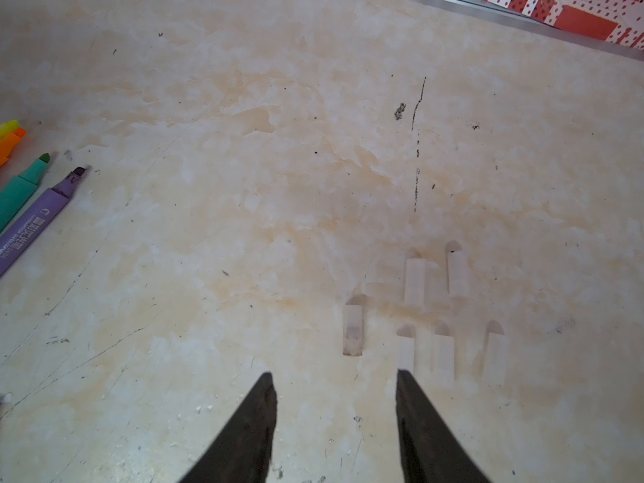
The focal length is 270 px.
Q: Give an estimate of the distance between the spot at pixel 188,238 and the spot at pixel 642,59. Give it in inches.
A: They're about 22.1 in apart.
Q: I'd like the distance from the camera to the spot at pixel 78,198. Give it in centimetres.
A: The spot at pixel 78,198 sits about 25.0 cm away.
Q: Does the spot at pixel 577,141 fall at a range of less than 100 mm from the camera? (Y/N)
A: N
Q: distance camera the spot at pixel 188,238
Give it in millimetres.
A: 242 mm, roughly.
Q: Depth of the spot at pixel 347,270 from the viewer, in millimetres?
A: It's about 235 mm away.
